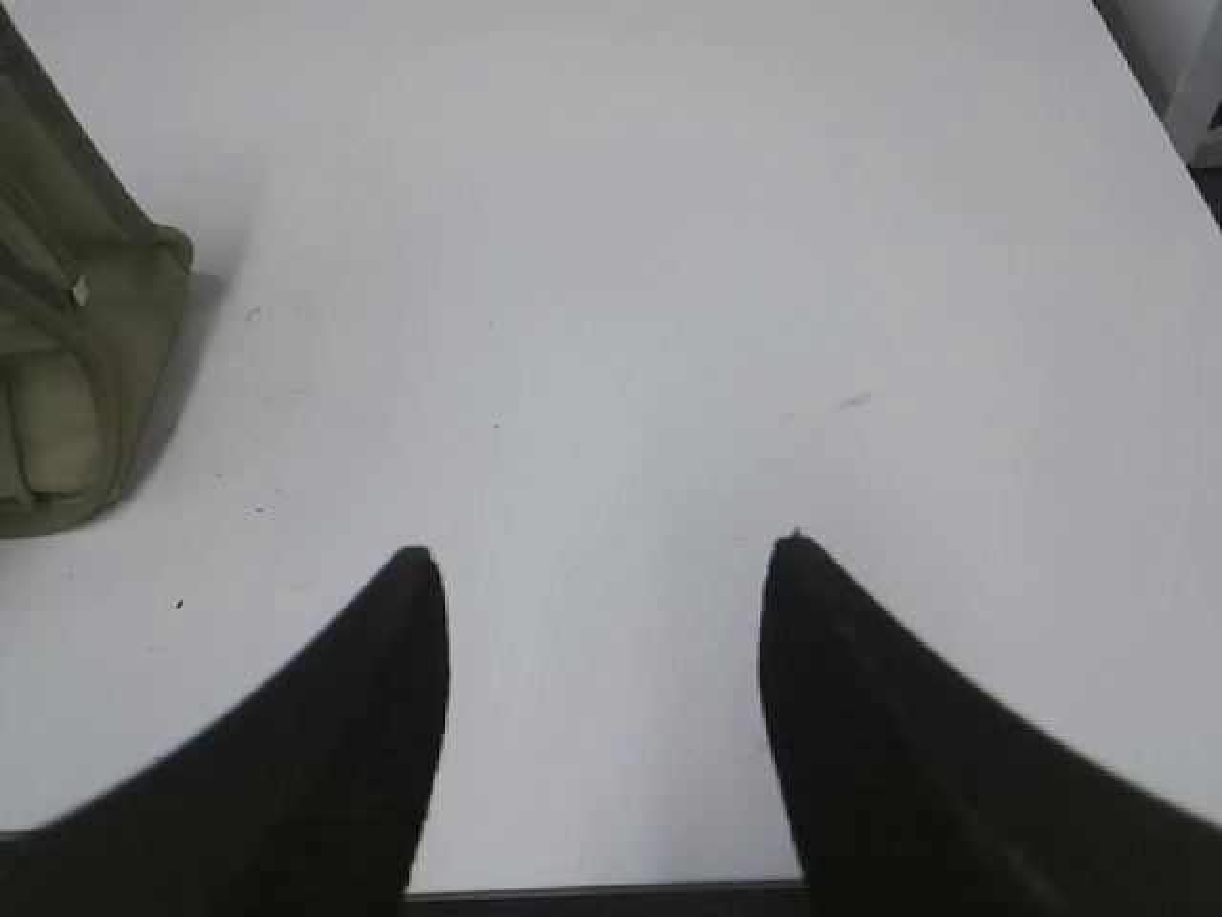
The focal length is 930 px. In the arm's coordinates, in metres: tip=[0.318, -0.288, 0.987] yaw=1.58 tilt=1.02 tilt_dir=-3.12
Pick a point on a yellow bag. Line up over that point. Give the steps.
Yellow bag: at (77, 365)
Spot straight below the gripper: (612, 884)
Gap right in the image ≈ -0.215 m
Gap up in the image ≈ 0.195 m
Image right, in the arm's axes = (cos(yaw), sin(yaw)) = (cos(1.58), sin(1.58)) = (-0.009, 1.000)
Image up, in the arm's axes = (-sin(yaw), cos(yaw)) = (-1.000, -0.009)
Move = gap right · image right + gap up · image up = -0.215 · (-0.009, 1.000) + 0.195 · (-1.000, -0.009) = (-0.193, -0.217) m
New position = tip + move = (0.318, -0.288) + (-0.193, -0.217) = (0.125, -0.505) m
Length of the move = √((-0.193)² + (-0.217)²) = 0.290 m
Lined up before moving (within 0.02 m)? 0.290 ≥ 0.02, so no
